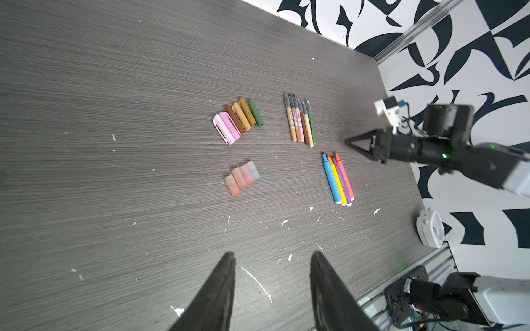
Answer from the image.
Determine whether the blue pen near (337,199) is within 600 mm of the end-effector fingertips.
A. No
B. Yes
B.
